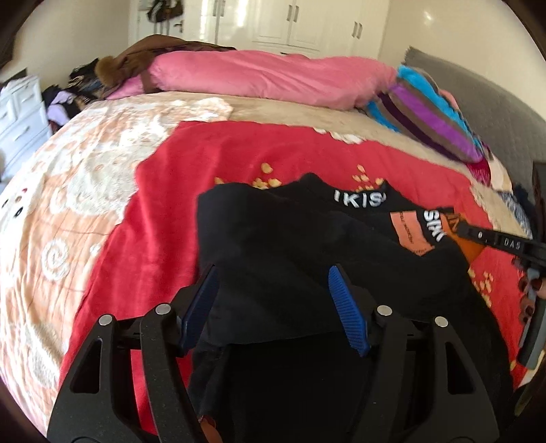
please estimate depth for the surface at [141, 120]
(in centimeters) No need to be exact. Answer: 43 centimeters.
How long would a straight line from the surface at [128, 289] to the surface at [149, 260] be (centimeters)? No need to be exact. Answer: 4 centimeters.
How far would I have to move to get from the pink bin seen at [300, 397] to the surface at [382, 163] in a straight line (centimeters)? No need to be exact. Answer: Not in the image.
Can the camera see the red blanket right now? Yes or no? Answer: Yes.
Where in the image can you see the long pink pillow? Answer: [266, 75]
